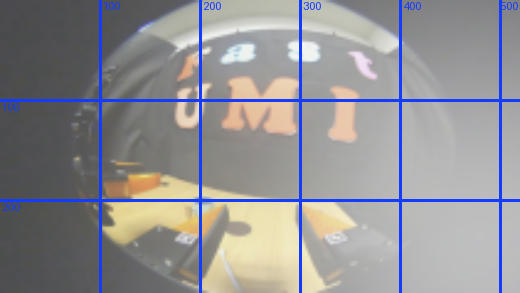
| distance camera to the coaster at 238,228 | 13 in. |
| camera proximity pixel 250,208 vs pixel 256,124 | Pixel 250,208. |
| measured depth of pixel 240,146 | 23 in. |
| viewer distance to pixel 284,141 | 21 in. |
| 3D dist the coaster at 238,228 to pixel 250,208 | 6 in. |
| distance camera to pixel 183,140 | 25 in. |
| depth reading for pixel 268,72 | 20 in. |
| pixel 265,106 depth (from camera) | 21 in. |
